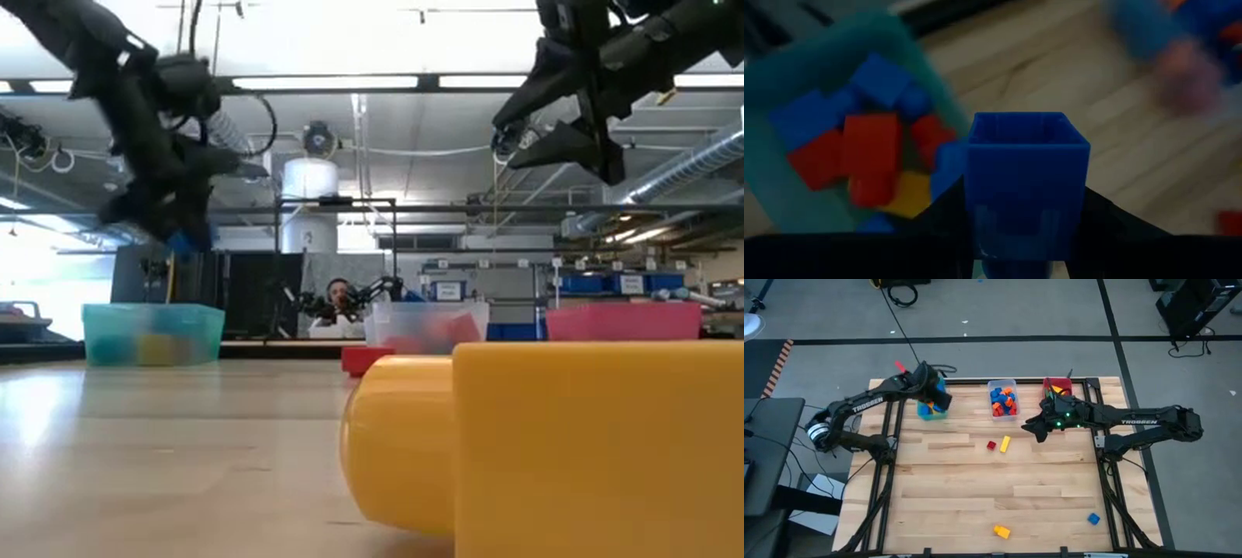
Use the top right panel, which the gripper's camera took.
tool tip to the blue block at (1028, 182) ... 0.044 meters.
